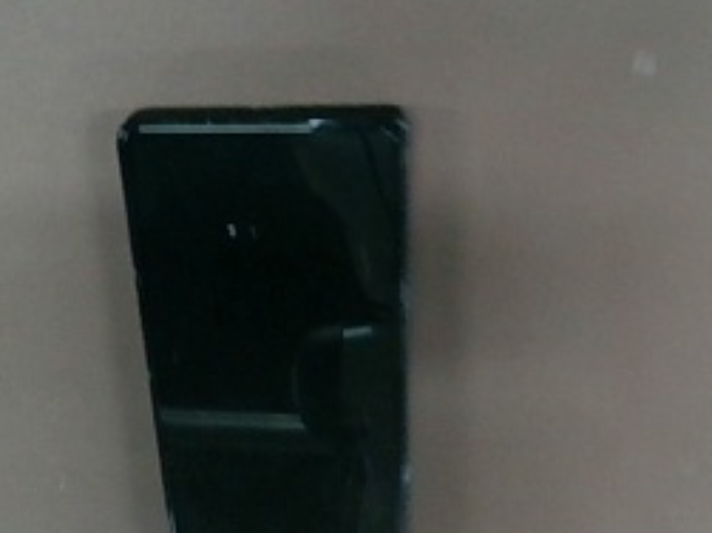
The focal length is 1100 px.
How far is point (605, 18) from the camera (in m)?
0.27
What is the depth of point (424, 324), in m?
0.31
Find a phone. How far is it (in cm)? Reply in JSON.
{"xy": [268, 358], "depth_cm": 30.0}
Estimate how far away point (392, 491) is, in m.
0.32
